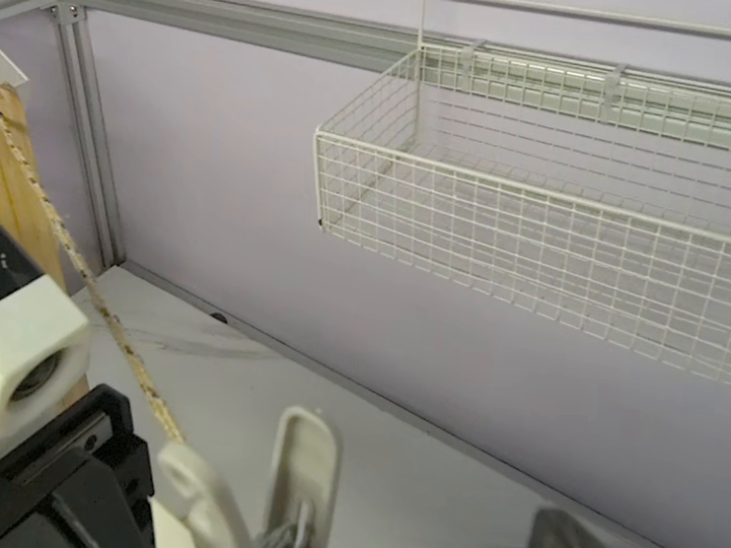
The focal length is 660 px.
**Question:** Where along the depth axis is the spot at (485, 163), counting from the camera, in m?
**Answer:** I'd estimate 0.579 metres.

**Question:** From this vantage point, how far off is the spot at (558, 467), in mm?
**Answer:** About 725 millimetres from the camera.

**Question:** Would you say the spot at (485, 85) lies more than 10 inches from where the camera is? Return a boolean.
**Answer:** True

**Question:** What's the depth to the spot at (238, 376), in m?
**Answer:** It's roughly 0.796 metres from the lens.

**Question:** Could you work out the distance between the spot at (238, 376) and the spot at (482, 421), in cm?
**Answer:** ~27.2 centimetres

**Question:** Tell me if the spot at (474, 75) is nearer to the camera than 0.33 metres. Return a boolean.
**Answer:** False

